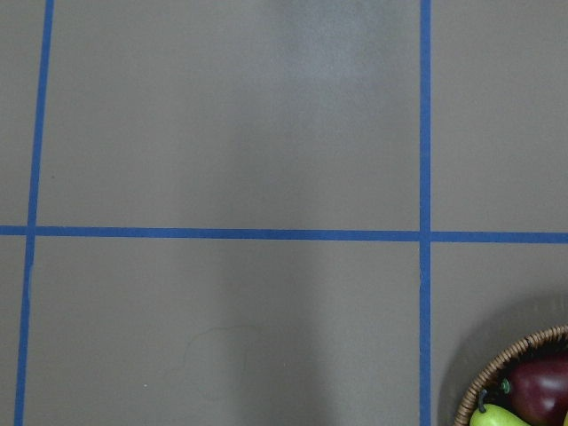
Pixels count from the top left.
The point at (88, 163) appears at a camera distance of 42.1 centimeters.
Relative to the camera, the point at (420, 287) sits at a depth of 38.0 centimeters.
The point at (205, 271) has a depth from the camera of 40.2 centimeters.
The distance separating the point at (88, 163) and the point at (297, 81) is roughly 23.0 centimeters.
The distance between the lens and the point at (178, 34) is 41.8 centimeters.
